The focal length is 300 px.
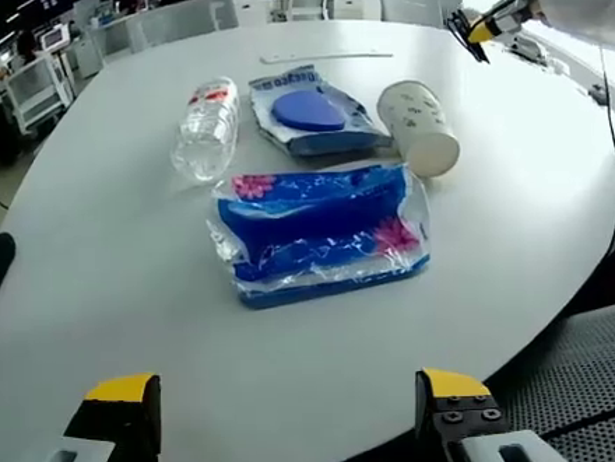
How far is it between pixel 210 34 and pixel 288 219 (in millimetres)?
986

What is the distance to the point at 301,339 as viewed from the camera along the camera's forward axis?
6.23 inches

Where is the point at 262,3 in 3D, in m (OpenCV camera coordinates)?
(-0.440, -2.468, 2.464)

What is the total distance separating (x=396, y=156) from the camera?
27.5 centimetres

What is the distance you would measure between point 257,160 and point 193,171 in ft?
0.205

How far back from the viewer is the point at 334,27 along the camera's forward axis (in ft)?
2.689

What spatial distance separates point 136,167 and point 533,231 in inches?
15.96

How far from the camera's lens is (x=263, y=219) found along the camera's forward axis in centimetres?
18.1

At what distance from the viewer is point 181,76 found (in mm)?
482

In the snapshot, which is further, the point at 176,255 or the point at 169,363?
the point at 176,255

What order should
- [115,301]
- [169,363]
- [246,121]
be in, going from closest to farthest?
[169,363], [115,301], [246,121]

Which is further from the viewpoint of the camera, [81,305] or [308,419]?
[81,305]

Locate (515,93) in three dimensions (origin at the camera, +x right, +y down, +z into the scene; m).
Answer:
(0.484, -0.323, 0.502)

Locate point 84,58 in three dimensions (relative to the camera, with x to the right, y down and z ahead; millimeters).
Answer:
(-2952, -2420, 2613)

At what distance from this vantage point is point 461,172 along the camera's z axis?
26.8 cm

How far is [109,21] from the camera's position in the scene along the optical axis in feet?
5.002

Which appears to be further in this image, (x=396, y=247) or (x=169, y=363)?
(x=396, y=247)

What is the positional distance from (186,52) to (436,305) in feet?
2.658

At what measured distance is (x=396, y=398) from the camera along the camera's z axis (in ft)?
0.440

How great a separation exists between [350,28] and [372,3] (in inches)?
114.02

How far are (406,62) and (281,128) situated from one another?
0.428m

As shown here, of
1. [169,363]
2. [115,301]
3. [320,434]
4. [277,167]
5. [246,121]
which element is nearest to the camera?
[320,434]

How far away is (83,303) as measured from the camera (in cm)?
16.6
